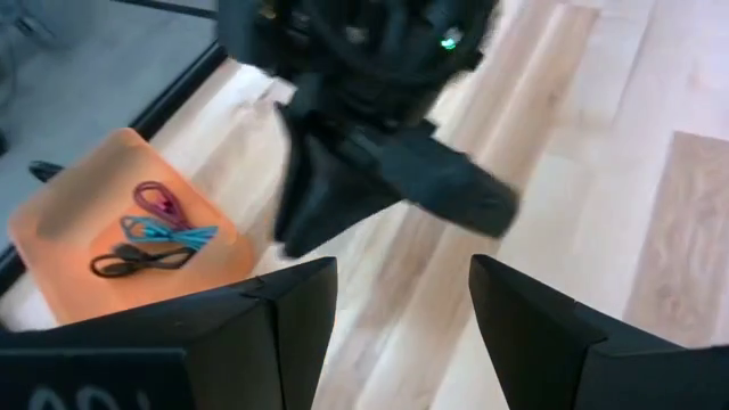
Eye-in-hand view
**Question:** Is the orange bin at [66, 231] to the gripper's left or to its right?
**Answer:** Left, as far as I can tell.

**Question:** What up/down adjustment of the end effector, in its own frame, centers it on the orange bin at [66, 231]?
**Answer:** It's 0.088 metres down in the gripper's frame.

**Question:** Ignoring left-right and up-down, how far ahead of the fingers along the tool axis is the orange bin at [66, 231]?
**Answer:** About 0.232 metres along the axis.

